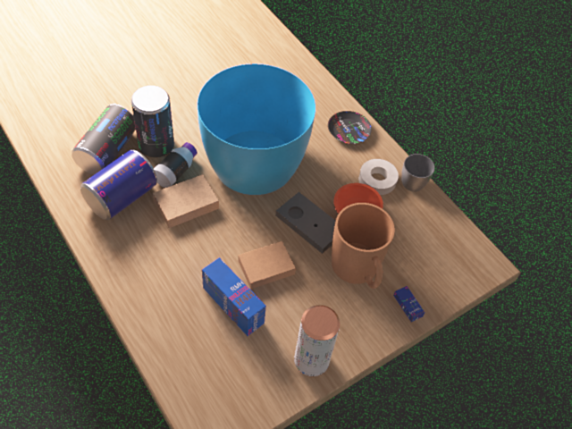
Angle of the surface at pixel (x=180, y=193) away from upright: 90 deg
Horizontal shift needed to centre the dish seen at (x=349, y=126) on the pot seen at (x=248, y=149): 20.0 centimeters
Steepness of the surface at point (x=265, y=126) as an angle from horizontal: 72 deg
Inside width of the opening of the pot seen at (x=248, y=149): 19.4 centimeters
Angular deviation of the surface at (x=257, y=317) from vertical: 1 deg
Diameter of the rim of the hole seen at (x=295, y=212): 2.7 centimeters
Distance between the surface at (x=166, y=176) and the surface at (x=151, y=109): 11.6 centimeters
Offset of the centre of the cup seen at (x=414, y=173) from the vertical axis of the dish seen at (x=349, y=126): 16.5 centimeters
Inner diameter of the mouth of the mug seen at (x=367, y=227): 8.6 centimeters
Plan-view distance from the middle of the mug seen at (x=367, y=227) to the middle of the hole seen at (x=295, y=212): 13.3 centimeters
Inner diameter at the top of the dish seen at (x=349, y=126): 8.2 centimeters
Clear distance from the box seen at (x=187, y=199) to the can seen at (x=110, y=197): 0.9 centimeters
